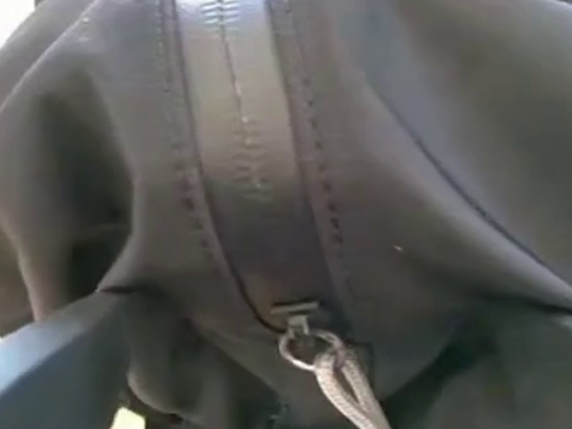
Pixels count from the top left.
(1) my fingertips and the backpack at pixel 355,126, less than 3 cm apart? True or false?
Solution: false
